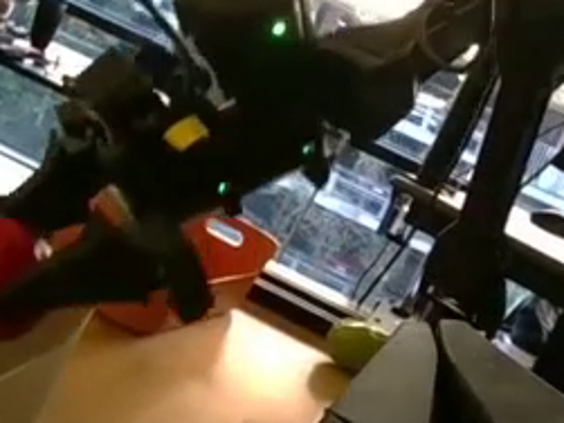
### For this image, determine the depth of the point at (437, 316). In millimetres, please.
Approx. 736 mm

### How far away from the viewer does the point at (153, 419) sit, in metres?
Approx. 0.51 m

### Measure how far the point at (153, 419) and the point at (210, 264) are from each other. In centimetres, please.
Approx. 28 cm

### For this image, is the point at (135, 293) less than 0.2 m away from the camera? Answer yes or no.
No

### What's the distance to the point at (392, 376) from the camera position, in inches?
Approx. 3 in

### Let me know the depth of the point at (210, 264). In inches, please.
Approx. 31 in

